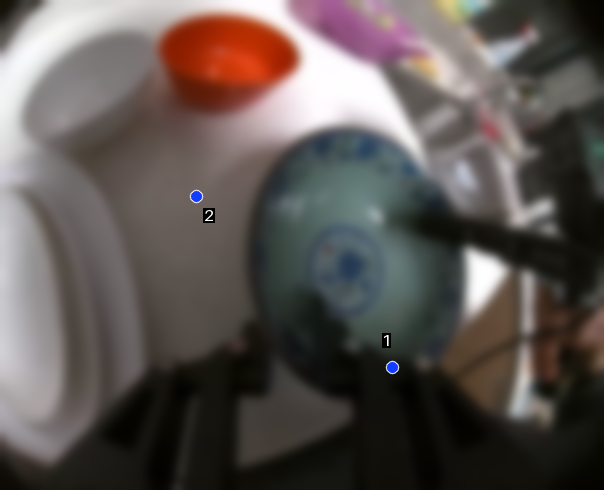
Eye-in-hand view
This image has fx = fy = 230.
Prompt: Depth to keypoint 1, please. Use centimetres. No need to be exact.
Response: 7

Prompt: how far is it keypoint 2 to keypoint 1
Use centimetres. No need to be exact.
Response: 16

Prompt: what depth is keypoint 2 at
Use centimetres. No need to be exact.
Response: 16

